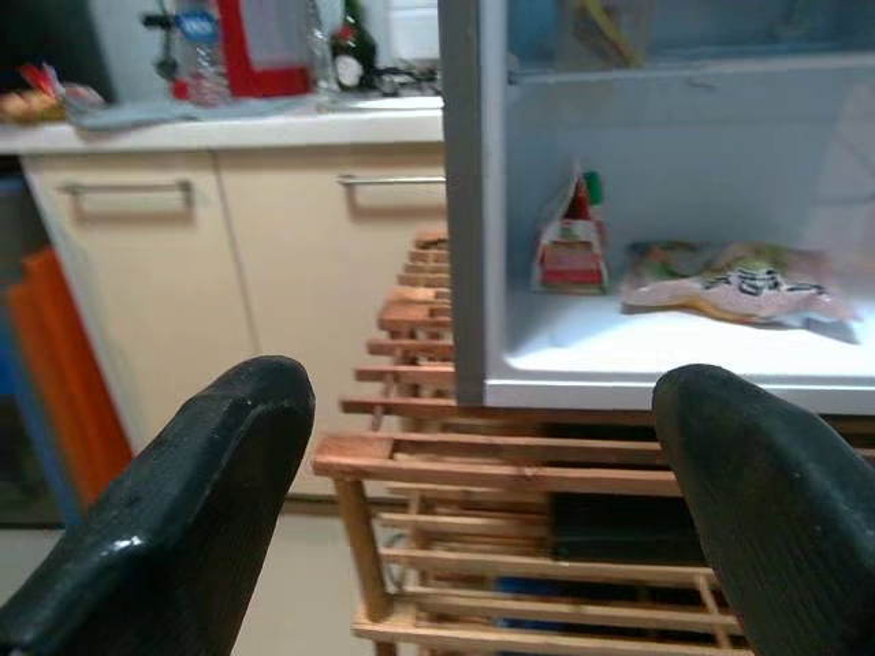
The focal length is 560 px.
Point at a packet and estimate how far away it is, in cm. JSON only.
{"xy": [743, 280], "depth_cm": 42.5}
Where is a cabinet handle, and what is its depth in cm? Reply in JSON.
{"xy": [347, 181], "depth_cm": 76.3}
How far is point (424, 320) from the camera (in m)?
0.53
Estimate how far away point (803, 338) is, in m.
0.41
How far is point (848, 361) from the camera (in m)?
0.39
